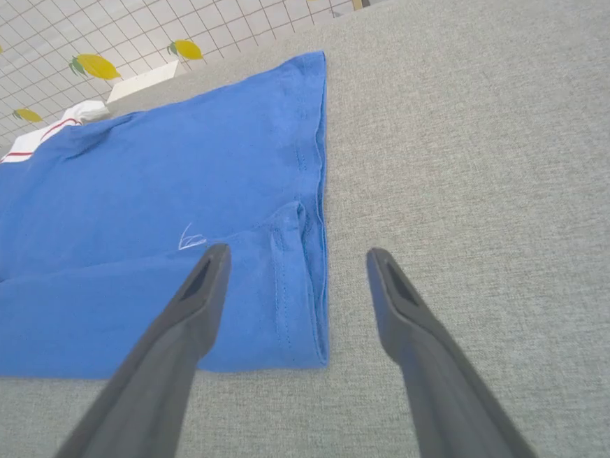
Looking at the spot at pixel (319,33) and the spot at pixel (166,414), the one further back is the spot at pixel (319,33).
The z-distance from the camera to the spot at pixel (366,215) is 8.2 in.
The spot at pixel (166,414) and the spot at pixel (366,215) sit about 6.5 in from each other.
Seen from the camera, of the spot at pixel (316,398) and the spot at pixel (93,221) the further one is the spot at pixel (93,221).
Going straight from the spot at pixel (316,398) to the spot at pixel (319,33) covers 13.0 in.
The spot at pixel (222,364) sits 7.3 in from the camera.
